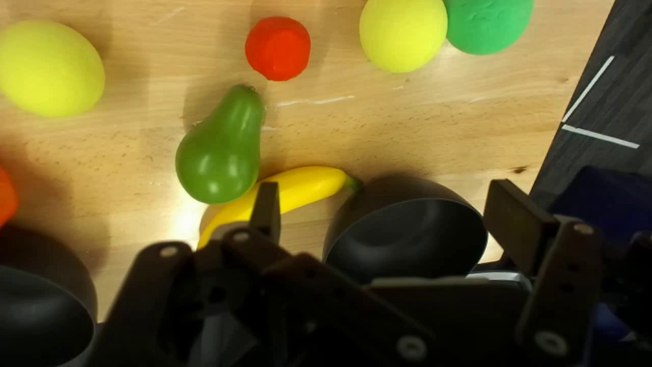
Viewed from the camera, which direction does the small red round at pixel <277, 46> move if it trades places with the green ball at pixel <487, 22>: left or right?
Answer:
right
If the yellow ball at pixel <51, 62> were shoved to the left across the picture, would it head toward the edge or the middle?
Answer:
the edge
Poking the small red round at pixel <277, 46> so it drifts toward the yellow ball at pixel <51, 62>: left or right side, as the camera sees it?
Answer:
right
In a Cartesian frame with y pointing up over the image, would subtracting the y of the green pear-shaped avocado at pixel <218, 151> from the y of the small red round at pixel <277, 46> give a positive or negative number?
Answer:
positive
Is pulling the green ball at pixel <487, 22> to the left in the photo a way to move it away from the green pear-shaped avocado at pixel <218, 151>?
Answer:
no
